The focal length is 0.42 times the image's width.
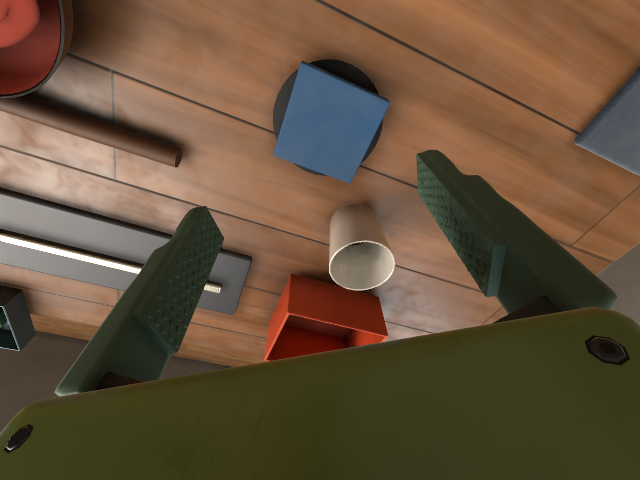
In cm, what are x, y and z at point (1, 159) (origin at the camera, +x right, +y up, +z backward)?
(-35.7, 9.0, -32.1)

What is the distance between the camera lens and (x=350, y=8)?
24.8 centimetres

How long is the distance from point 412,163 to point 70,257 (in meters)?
0.453

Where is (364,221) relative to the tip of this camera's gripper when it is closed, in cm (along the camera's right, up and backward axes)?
(5.5, 0.1, -17.9)

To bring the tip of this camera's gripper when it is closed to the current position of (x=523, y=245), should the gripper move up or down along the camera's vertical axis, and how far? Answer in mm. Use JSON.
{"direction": "down", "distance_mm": 22}

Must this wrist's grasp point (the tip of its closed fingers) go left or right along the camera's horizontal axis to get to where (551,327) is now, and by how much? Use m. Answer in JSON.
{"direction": "right", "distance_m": 0.039}

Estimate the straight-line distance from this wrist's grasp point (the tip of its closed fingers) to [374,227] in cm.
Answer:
18.7

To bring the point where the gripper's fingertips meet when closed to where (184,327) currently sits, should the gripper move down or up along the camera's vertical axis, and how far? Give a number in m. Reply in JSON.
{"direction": "down", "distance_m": 0.053}

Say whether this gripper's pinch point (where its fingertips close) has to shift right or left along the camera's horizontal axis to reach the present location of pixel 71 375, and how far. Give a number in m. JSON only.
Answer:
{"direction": "left", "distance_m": 0.061}

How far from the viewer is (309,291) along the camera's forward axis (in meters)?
0.414

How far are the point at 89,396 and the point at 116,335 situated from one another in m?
0.033

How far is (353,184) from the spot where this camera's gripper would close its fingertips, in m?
0.212

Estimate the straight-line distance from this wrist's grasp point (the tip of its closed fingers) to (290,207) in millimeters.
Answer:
223

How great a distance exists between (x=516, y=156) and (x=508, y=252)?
325mm

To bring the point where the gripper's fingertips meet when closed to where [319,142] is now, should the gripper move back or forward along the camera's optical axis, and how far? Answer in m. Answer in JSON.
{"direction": "forward", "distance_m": 0.145}

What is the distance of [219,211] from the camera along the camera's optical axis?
1.199 feet

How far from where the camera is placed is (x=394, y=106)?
0.970 feet

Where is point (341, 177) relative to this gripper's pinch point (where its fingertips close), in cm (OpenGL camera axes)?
(2.8, 4.8, -16.8)

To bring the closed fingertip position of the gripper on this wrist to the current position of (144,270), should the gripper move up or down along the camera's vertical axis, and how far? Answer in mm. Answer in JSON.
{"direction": "down", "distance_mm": 32}

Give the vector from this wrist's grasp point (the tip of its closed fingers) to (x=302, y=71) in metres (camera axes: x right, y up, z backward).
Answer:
(-0.011, 0.129, -0.108)
